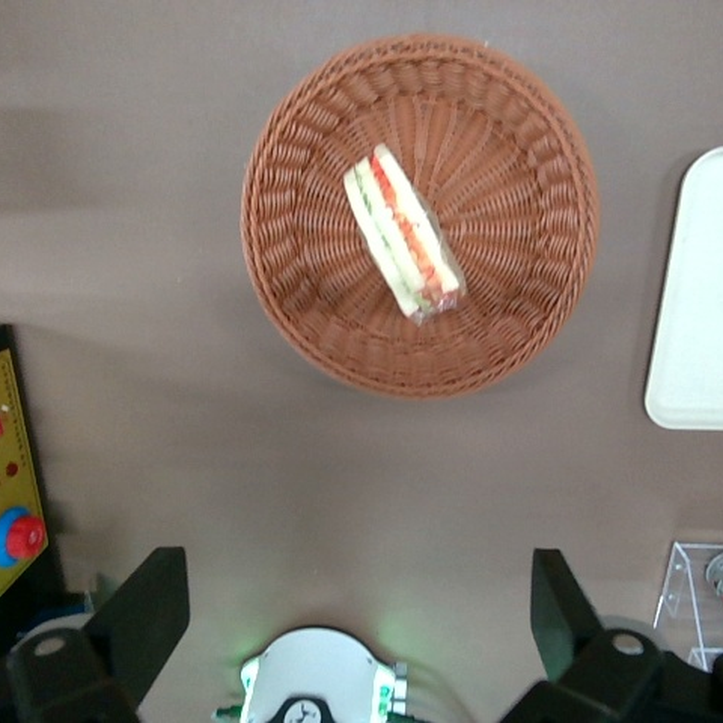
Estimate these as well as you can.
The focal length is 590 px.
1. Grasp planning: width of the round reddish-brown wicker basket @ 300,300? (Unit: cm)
28.8 cm.
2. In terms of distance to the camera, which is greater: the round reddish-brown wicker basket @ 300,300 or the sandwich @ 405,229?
The round reddish-brown wicker basket.
